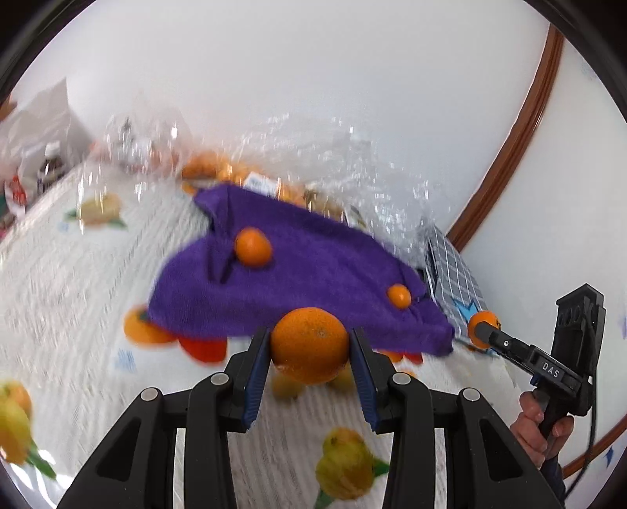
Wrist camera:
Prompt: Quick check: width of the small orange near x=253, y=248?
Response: Maybe 3.9 cm.

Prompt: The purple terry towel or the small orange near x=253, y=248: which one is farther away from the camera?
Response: The farther one is the purple terry towel.

